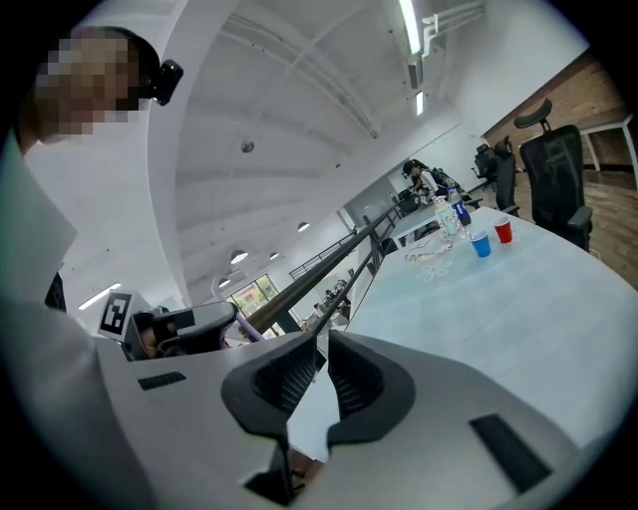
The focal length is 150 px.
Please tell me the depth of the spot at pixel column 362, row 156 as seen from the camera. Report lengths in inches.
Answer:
approx. 201.5 inches
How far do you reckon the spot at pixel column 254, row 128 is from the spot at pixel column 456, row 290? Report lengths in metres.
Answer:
approx. 3.574 metres
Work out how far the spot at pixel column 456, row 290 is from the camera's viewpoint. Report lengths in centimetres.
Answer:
approx. 38.0 centimetres
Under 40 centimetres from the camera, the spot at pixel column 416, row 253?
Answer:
no
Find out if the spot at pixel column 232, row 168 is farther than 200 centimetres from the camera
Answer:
yes
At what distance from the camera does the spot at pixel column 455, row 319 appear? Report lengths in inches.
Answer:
approx. 11.8 inches
